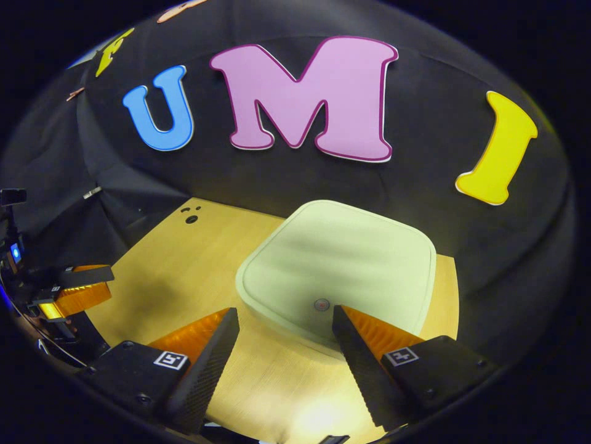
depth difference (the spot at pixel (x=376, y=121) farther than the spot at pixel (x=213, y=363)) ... 0.205 meters
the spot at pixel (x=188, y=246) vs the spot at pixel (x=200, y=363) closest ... the spot at pixel (x=200, y=363)
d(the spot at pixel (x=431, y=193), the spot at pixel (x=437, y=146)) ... 0.119 meters
